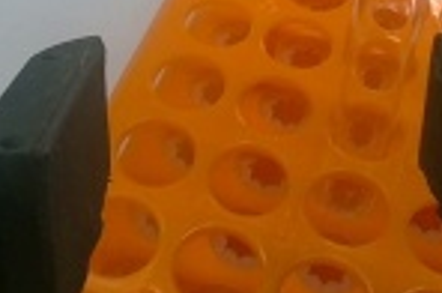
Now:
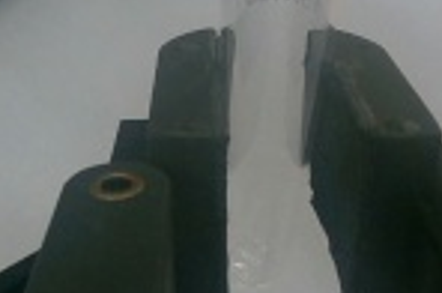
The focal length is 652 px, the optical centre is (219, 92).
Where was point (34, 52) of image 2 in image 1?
out of view
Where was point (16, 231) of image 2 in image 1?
out of view
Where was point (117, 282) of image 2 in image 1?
on the gripper
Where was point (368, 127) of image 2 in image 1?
on the gripper
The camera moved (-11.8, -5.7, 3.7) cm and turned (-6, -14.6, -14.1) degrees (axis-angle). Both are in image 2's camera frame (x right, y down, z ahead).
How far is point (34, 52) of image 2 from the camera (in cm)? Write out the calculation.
Same point in image 1: out of view, so can't triangulate
Estimated depth ≈ 23.1 cm
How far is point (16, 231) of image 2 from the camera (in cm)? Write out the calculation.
Same point in image 1: out of view, so can't triangulate
Estimated depth ≈ 19.4 cm
